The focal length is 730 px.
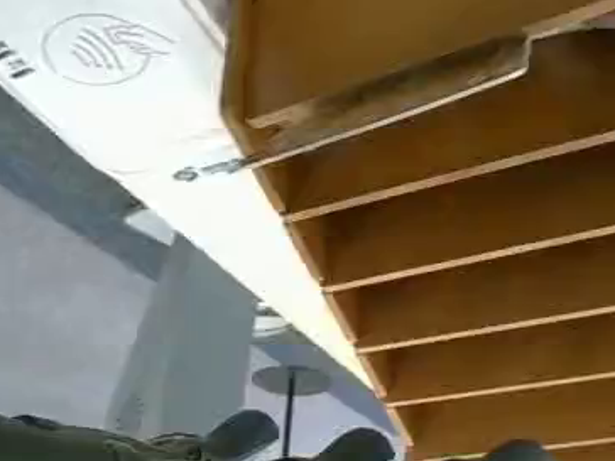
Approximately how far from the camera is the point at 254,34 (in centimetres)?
19.8

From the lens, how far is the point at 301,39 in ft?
0.613

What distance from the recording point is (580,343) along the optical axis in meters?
0.214

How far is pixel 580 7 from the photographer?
144mm

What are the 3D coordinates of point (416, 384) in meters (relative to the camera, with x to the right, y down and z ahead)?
(0.035, 0.050, 0.232)

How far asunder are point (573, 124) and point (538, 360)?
86 millimetres

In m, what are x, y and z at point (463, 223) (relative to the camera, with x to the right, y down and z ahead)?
(0.041, -0.002, 0.193)

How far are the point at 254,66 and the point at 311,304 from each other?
0.246 meters

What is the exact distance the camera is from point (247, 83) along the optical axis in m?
0.191

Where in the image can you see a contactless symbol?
(73, 29)

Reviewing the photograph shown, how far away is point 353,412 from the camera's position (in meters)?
2.958

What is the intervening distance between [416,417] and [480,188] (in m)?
0.096

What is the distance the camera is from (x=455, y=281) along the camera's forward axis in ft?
0.714

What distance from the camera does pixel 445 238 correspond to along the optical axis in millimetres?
193
